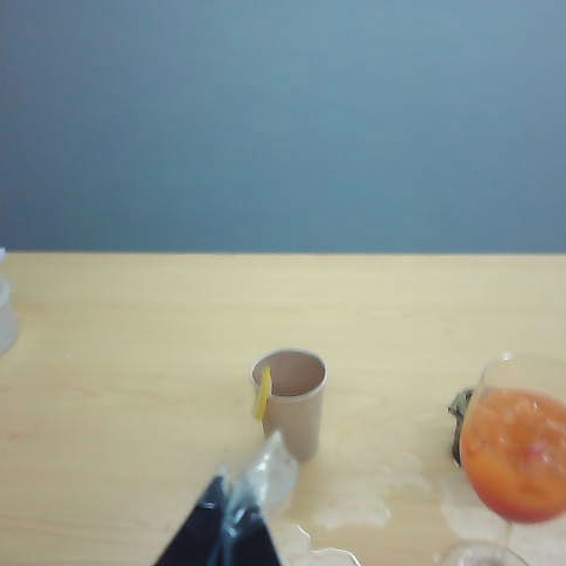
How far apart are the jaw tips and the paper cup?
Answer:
15.1 inches
